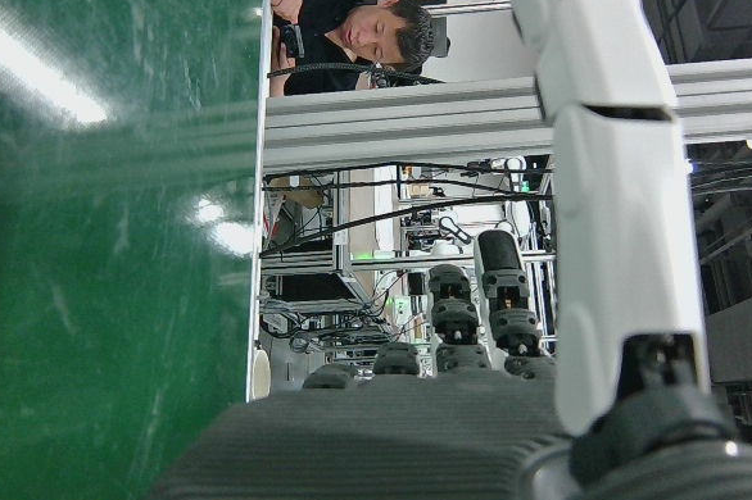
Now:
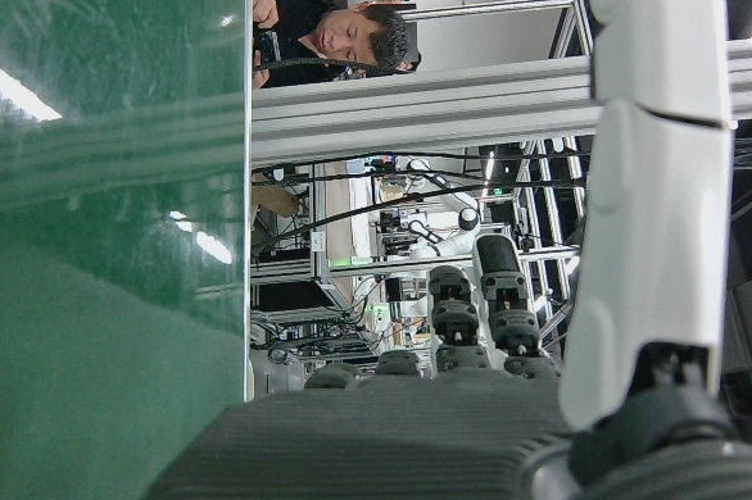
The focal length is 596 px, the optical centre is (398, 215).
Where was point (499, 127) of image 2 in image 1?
[511, 141]
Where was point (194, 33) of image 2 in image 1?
[200, 57]
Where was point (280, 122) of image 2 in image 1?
[294, 130]
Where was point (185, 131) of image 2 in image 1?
[187, 155]
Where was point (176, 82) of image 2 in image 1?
[178, 108]
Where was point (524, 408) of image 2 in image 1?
on the gripper
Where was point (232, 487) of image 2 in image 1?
on the gripper
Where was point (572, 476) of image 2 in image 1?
on the gripper
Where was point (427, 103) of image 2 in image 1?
[440, 115]
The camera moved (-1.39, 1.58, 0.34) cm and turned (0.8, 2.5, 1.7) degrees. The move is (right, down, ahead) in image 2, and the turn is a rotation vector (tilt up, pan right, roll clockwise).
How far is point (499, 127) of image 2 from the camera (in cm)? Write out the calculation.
Same point in image 1: (511, 141)
Lens distortion: small
Corrected for the turn = (511, 141) rotated by (-0.8, -2.5, -1.7) degrees = (482, 147)
Shift in y = 147 − 127 = 20 px
Pixels from centre = 147 − 215 = -68 px
Depth = (focal length × move down − pixels from centre × move ahead) ÷ shift = (596 × 1.58 − (-68) × 0.34) ÷ 20 = (941.68 − (-23.12)) ÷ 20 = 964.8 ÷ 20 = 48.2 cm
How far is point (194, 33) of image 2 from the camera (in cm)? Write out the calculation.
Same point in image 1: (200, 57)
Lens distortion: small
Corrected for the turn = (200, 57) rotated by (-0.8, -2.5, -1.7) degrees = (167, 70)
Shift in y = 70 − 33 = 37 px
Pixels from centre = 70 − 215 = -145 px
Depth = (focal length × move down − pixels from centre × move ahead) ÷ shift = (596 × 1.58 − (-145) × 0.34) ÷ 37 = (941.68 − (-49.3)) ÷ 37 = 990.98 ÷ 37 = 26.8 cm
